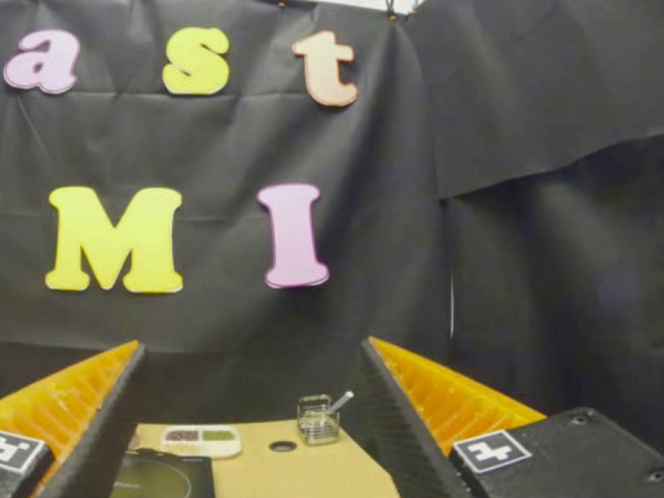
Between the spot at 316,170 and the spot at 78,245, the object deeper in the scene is the spot at 316,170.
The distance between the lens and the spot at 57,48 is 91.8 cm.
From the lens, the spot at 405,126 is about 119.6 cm away.
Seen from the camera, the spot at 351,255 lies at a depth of 112.3 cm.
